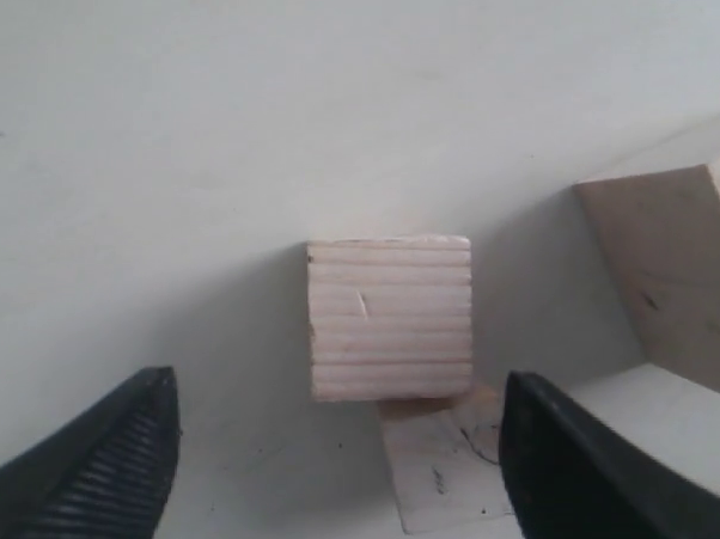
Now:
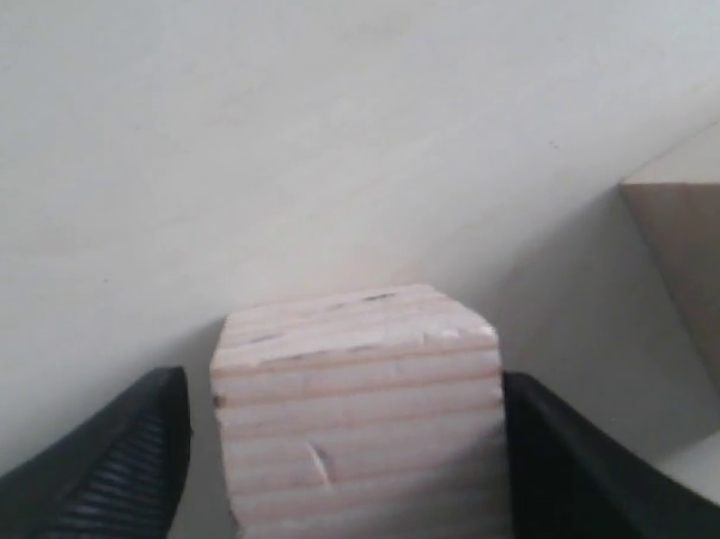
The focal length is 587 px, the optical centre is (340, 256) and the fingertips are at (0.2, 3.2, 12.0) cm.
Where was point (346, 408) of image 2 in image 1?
[381, 273]
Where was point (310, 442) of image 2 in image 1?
[358, 291]
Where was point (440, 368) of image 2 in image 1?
[436, 258]
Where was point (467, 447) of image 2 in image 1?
[448, 306]
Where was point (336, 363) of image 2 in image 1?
[378, 247]
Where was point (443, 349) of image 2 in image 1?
[438, 247]
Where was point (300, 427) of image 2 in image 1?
[354, 281]
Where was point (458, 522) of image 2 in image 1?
[441, 350]
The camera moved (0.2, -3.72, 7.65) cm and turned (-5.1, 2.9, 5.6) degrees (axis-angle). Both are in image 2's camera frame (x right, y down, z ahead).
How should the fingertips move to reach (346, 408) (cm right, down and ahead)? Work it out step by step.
Same point in image 1: (381, 273)
Lens distortion: small
Corrected for the turn = (381, 273) rotated by (5.1, -2.9, -5.6) degrees = (350, 218)
Disparity in y = 218 - 408 = -190 px
Pixels from centre = 218 - 256 = -38 px
Depth = (focal length * move down - pixels from centre * move ahead) / disparity = (587 * (-3.72) - (-38) * 7.65) / (-190) = (-2183.64 - (-290.7)) / (-190) = -1892.94 / (-190) = 10.0 cm
Right of the camera = (x - centre x) * depth / focal length = (346 - 340) * 10.0 / 587 = 0.1 cm
Down from the camera = (y - centre y) * depth / focal length = (408 - 256) * 10.0 / 587 = 2.6 cm
From the fingertips = (right, down, depth) - fingertips = (0.1, 2.6, 10.0) - (0.2, 3.2, 12.0) = (-0.1, -0.6, -2.0) cm
If I closed now, would that point be between the fingertips? maybe
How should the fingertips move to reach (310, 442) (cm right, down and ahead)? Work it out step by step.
Same point in image 1: (358, 291)
Lens distortion: small
Corrected for the turn = (358, 291) rotated by (5.1, -2.9, -5.6) degrees = (329, 238)
Disparity in y = 238 - 442 = -204 px
Pixels from centre = 238 - 256 = -18 px
Depth = (focal length * move down - pixels from centre * move ahead) / disparity = (587 * (-3.72) - (-18) * 7.65) / (-204) = (-2183.64 - (-137.7)) / (-204) = -2045.94 / (-204) = 10.0 cm
Right of the camera = (x - centre x) * depth / focal length = (310 - 340) * 10.0 / 587 = -0.5 cm
Down from the camera = (y - centre y) * depth / focal length = (442 - 256) * 10.0 / 587 = 3.2 cm
From the fingertips = (right, down, depth) - fingertips = (-0.5, 3.2, 10.0) - (0.2, 3.2, 12.0) = (-0.7, 0.0, -2.0) cm
If I closed now, would that point be between the fingertips? yes
